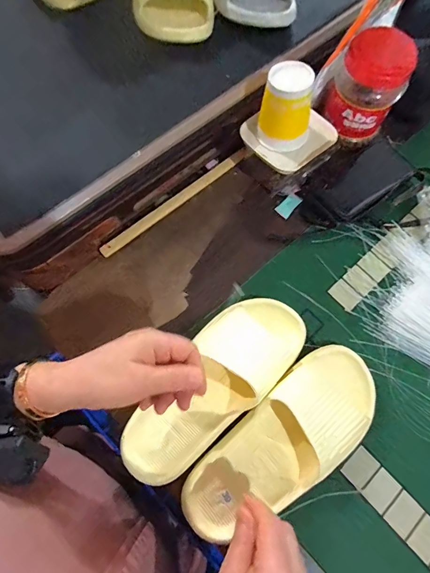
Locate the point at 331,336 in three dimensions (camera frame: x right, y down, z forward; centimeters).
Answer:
(15.0, 6.4, 45.6)

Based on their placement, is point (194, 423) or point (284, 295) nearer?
point (194, 423)

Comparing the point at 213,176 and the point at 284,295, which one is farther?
the point at 213,176

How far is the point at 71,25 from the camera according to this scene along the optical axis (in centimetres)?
45.6

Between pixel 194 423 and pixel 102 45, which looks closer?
pixel 194 423

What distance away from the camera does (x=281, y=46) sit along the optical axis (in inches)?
18.97

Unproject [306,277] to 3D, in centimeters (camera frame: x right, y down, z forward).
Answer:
(12.3, -1.2, 47.8)

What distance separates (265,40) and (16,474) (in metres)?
0.562

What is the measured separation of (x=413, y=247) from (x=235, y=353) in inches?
11.49

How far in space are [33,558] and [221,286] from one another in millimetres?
322

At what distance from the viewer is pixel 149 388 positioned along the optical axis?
0.952 feet

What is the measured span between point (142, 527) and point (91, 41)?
0.572 meters

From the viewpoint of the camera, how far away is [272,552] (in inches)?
10.91

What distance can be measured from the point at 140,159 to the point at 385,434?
17.04 inches

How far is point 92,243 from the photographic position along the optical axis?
0.455 m

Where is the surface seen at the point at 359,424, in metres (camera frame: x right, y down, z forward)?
(0.159, 0.151, 0.390)

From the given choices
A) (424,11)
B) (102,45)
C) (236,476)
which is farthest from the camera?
(424,11)

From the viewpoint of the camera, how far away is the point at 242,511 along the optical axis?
0.312 meters

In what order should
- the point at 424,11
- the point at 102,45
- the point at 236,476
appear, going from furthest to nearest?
the point at 424,11
the point at 102,45
the point at 236,476

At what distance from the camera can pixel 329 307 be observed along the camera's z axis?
18.44 inches

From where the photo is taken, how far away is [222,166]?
534mm

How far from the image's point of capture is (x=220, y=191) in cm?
52.2

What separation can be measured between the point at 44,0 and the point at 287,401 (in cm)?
55.3
